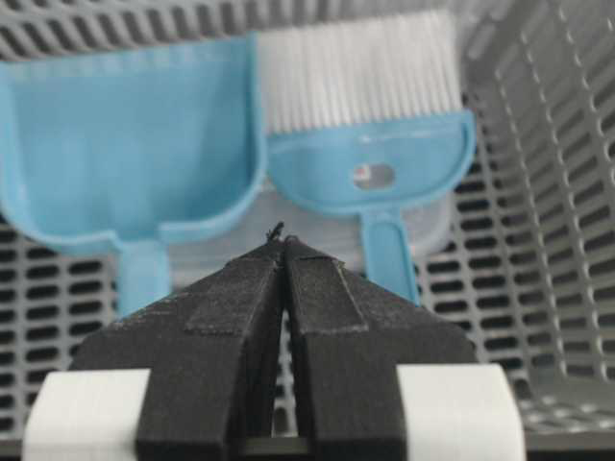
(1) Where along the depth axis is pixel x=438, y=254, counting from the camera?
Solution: 42.3 centimeters
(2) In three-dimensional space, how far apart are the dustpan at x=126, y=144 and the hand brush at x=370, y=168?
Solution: 14.8 centimeters
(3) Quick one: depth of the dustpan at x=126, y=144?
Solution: 37.1 centimeters
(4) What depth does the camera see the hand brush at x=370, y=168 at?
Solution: 36.2 centimeters
